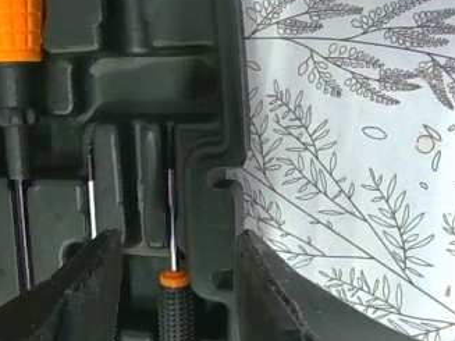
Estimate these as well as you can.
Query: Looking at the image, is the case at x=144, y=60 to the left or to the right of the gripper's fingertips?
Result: Left
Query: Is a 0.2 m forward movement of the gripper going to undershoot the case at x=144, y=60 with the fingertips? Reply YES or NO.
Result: NO
